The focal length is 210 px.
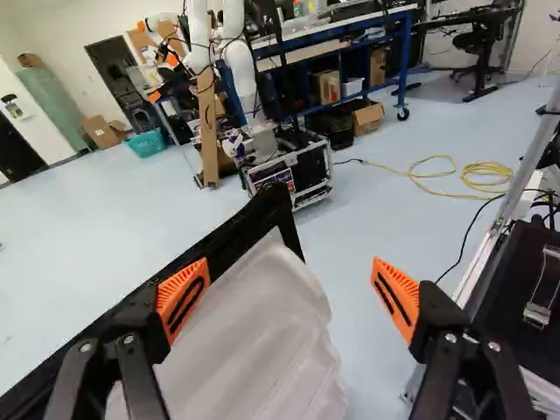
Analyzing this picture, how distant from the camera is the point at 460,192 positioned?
1340 millimetres

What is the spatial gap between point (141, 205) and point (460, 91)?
14.024 ft

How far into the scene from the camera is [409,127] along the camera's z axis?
2243 millimetres

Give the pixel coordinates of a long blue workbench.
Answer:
[406, 52]

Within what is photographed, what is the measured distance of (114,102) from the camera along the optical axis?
5.08m

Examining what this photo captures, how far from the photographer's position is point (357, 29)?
1779 millimetres

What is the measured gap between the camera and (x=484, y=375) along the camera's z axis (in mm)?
95

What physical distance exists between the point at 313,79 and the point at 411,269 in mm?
1954

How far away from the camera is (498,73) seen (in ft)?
9.81

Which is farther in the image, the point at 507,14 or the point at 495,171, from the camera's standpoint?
the point at 507,14

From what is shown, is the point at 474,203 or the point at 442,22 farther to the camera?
the point at 442,22

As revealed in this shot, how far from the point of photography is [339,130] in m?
2.07

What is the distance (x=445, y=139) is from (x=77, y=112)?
735.2 cm

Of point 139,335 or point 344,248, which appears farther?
point 344,248

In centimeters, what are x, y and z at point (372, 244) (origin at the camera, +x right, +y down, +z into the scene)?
(46.9, 14.1, 116.8)

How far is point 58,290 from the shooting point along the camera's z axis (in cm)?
139.7

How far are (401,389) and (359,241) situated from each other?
2.255 ft

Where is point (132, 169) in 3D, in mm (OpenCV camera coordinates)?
(-2411, -776, 3184)
